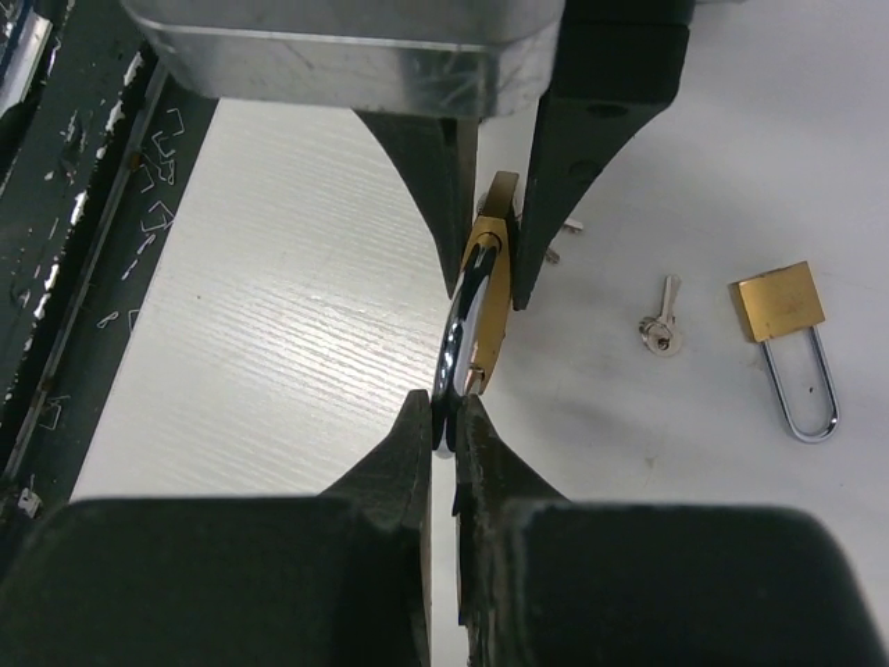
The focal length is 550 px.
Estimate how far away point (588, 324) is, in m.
0.23
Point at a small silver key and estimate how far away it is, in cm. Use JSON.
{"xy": [661, 336], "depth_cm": 22.7}
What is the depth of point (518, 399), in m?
0.23
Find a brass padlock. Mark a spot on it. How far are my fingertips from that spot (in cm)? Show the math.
Where the fingertips would meet: pixel (446, 408), depth ≈ 14.9 cm
Brass padlock: pixel (775, 302), depth ≈ 21.5 cm
Forward = object depth - fingertip depth = 21.5 - 14.9 = 6.6 cm
Right of the fingertips ≈ 13.1 cm
Down from the fingertips ≈ -3.4 cm
Distance = sqrt(forward^2 + right^2 + down^2) = sqrt(6.6^2 + 13.1^2 + (-3.4)^2) = 15.1 cm
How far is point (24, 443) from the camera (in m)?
0.27
